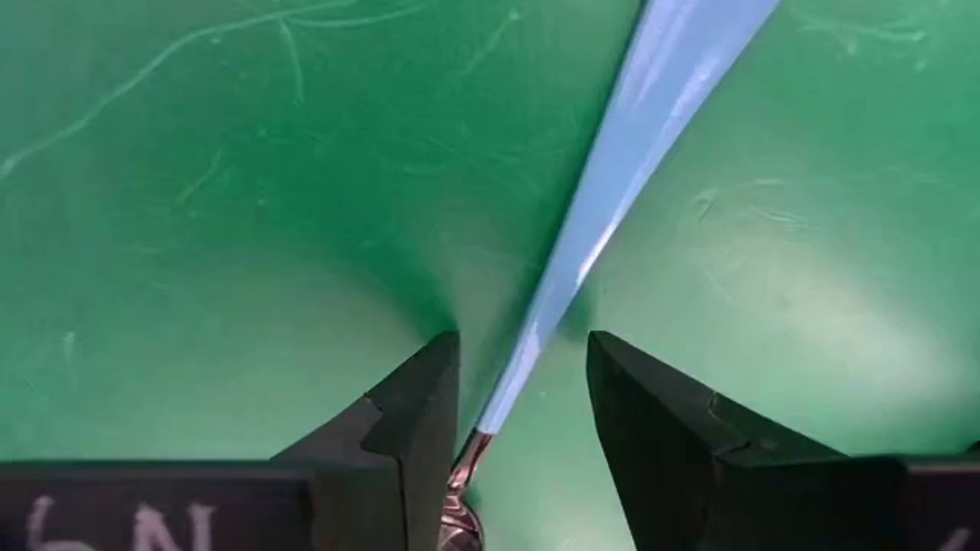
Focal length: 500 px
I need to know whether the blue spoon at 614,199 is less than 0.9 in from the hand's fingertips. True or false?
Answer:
false
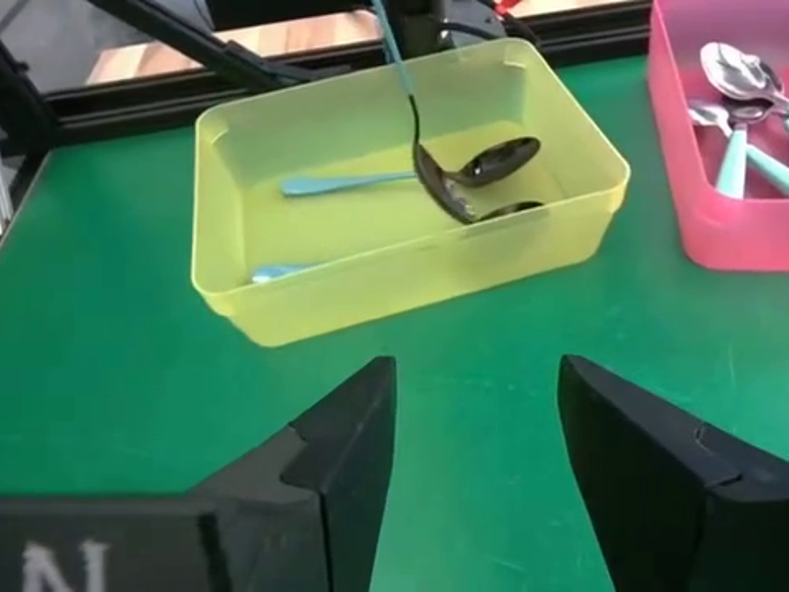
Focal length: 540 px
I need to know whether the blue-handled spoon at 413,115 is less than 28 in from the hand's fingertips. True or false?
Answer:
true
